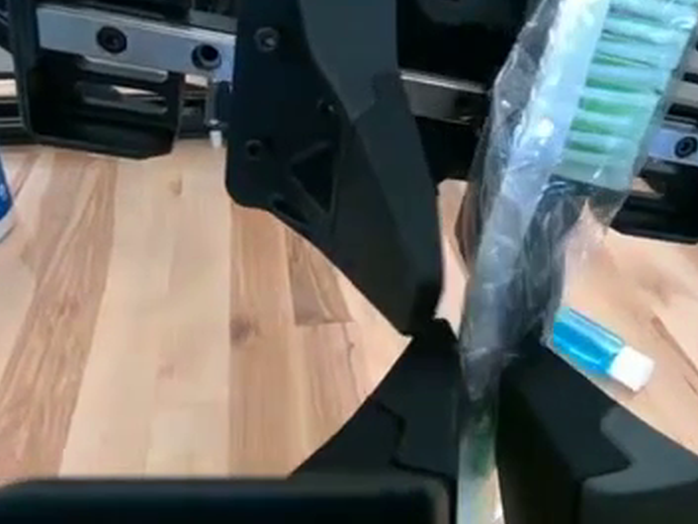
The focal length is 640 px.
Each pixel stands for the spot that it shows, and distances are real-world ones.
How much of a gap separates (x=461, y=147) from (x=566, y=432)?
0.113 metres

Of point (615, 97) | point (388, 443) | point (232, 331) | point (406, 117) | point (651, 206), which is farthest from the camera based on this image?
point (232, 331)

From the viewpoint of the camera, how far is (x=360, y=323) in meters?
0.453

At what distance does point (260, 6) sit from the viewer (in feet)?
0.425

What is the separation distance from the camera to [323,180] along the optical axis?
0.139m

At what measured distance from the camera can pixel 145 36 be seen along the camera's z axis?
0.148 meters

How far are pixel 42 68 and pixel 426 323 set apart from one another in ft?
0.376

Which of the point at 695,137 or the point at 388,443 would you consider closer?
the point at 388,443

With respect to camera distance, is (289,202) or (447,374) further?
(289,202)

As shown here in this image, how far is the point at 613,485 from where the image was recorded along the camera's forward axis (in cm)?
5.5

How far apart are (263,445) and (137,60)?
0.874ft

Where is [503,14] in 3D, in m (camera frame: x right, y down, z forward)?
(0.038, -0.061, 0.152)

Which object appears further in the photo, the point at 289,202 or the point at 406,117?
the point at 289,202

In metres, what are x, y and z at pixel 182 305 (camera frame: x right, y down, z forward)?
(-0.115, 0.030, 0.465)

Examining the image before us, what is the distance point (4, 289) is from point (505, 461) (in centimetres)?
47.2

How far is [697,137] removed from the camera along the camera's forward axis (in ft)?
0.520

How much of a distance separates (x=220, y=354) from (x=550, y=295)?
14.12 inches

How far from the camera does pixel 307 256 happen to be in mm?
513

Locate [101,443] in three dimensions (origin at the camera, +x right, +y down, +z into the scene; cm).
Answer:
(-13.6, 10.0, 37.3)

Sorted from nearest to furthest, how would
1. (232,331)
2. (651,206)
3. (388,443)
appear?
1. (388,443)
2. (651,206)
3. (232,331)

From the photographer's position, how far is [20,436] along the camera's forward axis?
0.378m

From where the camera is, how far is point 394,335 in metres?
0.443

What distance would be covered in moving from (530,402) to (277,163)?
0.304 ft
